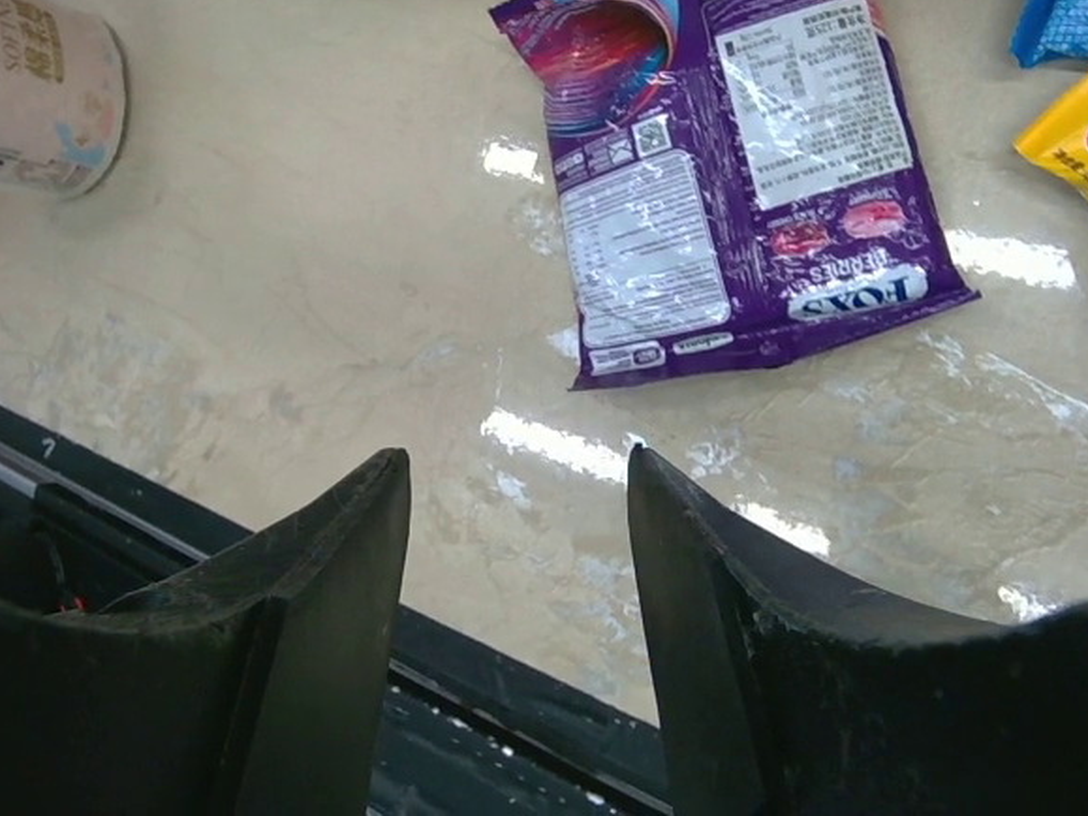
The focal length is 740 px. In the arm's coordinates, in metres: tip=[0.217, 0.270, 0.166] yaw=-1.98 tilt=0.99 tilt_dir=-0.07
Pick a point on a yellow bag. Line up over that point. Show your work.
Yellow bag: pixel (1064, 143)
Spot straight below the gripper: (696, 434)
Gap right in the image: about 0.115 m
Gap up in the image: about 0.089 m
Image right, in the arm's axes = (cos(yaw), sin(yaw)) = (cos(-1.98), sin(-1.98)) = (-0.398, -0.917)
Image up, in the arm's axes = (-sin(yaw), cos(yaw)) = (0.917, -0.398)
Move = gap right * image right + gap up * image up = 0.115 * (-0.398, -0.917) + 0.089 * (0.917, -0.398) = (0.036, -0.141) m
New position = tip + move = (0.217, 0.270) + (0.036, -0.141) = (0.253, 0.129) m
Distance to move = sqrt(0.036^2 + (-0.141)^2) = 0.146 m
Lined up to begin with (within 0.02 m)? 0.146 >= 0.02, so no
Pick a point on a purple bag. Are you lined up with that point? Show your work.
Purple bag: pixel (752, 215)
Spot straight below the gripper: (696, 434)
Gap right in the image: about 0.027 m
Gap up in the image: about 0.076 m
Image right, in the arm's axes = (cos(yaw), sin(yaw)) = (cos(-1.98), sin(-1.98)) = (-0.398, -0.917)
Image up, in the arm's axes = (-sin(yaw), cos(yaw)) = (0.917, -0.398)
Move = gap right * image right + gap up * image up = 0.027 * (-0.398, -0.917) + 0.076 * (0.917, -0.398) = (0.059, -0.055) m
New position = tip + move = (0.217, 0.270) + (0.059, -0.055) = (0.276, 0.215) m
Distance to move = sqrt(0.059^2 + (-0.055)^2) = 0.081 m
Lined up (within 0.02 m)? 0.081 >= 0.02, so no
